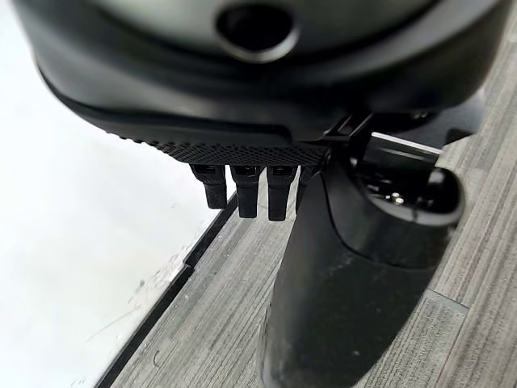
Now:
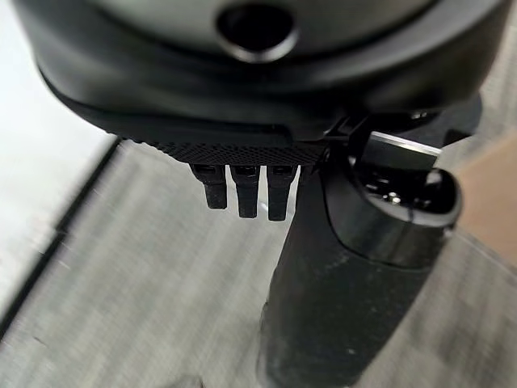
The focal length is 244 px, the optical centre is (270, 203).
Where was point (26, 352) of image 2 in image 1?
[143, 374]
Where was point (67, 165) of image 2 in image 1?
[205, 213]
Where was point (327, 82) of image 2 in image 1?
on the gripper
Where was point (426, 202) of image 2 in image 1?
on the gripper
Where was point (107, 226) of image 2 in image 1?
[225, 268]
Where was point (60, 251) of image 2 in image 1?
[186, 285]
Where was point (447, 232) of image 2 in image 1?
on the gripper
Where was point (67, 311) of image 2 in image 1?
[183, 343]
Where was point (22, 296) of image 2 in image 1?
[151, 320]
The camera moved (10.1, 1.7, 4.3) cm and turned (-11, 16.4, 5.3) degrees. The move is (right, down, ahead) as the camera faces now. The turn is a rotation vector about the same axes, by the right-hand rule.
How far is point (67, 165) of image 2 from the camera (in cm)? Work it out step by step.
Same point in image 1: (205, 213)
Lens distortion: small
With the camera's turn undone = (205, 213) rotated by (11, -16.4, -5.3) degrees = (120, 174)
Parallax in x = 120 - 67 = 53 px
Pixels from centre = 120 - 270 = -150 px
Depth = (focal length * move right - pixels from centre * move ahead) / parallax = (244 * 10.1 - (-150) * 4.3) / 53 = (2464.4 - (-645)) / 53 = 3109.4 / 53 = 58.7 cm
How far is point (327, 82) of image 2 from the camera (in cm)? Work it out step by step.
Same point in image 1: it moves with the camera, so can't triangulate
Depth: about 4.6 cm
